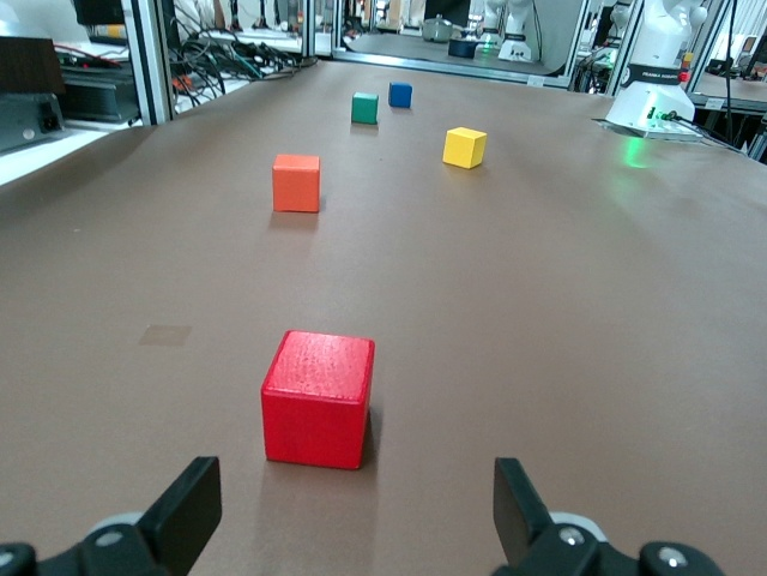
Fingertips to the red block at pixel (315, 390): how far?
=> 60 mm.
